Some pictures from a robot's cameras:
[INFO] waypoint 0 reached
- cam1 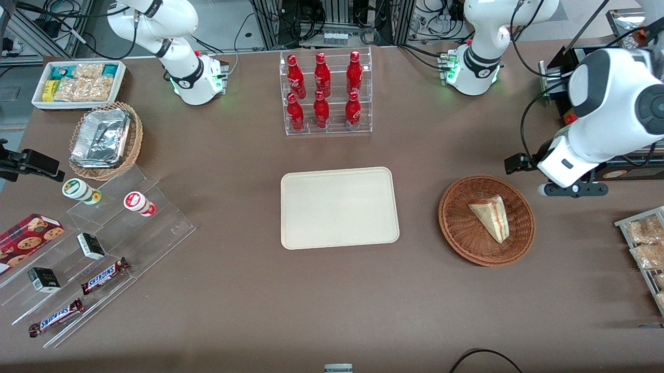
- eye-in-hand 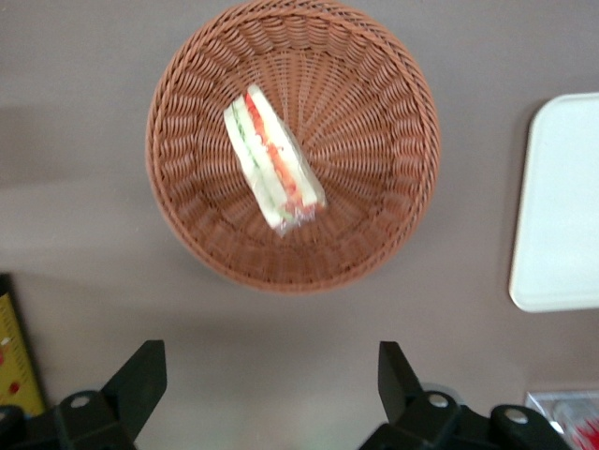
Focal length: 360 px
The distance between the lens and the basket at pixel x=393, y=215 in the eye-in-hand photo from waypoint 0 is 399 mm.
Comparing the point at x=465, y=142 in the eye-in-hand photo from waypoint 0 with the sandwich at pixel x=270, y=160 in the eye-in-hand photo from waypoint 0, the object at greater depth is the point at x=465, y=142 in the eye-in-hand photo from waypoint 0.
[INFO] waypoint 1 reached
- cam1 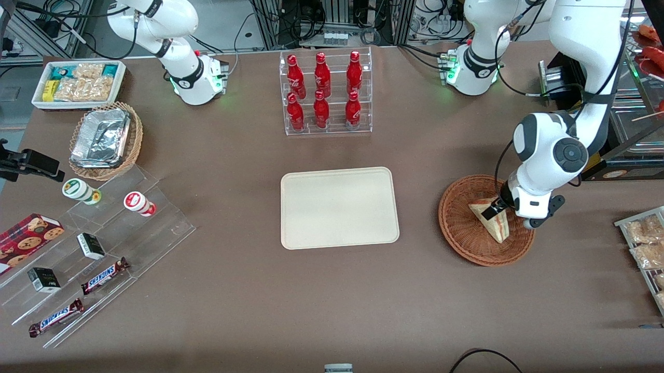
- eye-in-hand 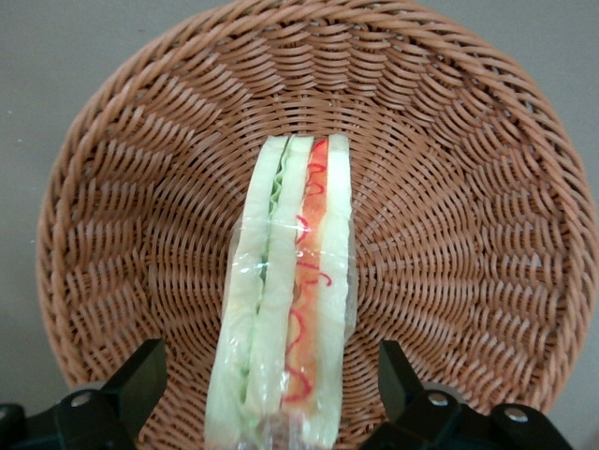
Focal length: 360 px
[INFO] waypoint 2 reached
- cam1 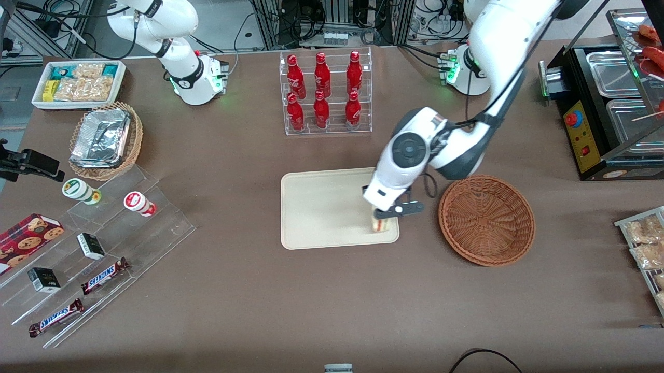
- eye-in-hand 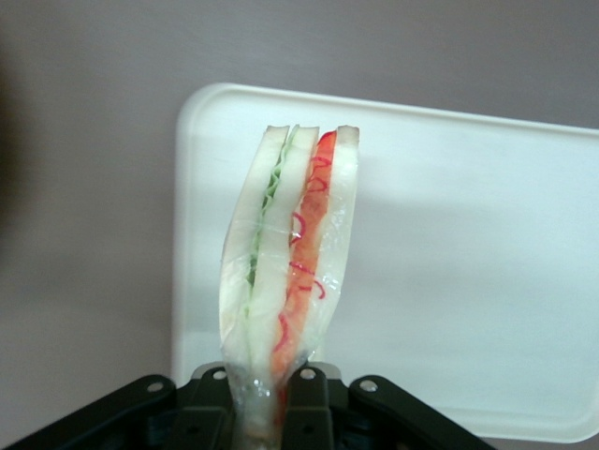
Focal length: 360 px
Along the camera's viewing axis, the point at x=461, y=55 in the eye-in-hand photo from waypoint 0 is 384 mm out.
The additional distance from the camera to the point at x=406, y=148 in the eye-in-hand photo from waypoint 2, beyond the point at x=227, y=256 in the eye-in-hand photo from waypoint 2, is 128 mm.
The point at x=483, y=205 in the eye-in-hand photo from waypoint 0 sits 436 mm from the camera.
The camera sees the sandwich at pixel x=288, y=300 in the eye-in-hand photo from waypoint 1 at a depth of 141 mm.
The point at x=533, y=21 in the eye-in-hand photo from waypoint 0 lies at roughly 374 mm from the camera.
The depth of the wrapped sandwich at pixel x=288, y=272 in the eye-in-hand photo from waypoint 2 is 129 mm.
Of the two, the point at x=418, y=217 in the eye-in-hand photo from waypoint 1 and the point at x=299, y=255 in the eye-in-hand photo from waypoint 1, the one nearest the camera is the point at x=299, y=255 in the eye-in-hand photo from waypoint 1.
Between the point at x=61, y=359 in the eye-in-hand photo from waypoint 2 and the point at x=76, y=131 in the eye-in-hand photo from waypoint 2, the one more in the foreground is the point at x=76, y=131 in the eye-in-hand photo from waypoint 2.
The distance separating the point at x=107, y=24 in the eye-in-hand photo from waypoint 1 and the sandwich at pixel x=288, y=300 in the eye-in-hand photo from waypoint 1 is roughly 203 mm.
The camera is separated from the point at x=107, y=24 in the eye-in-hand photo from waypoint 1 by 217 mm.
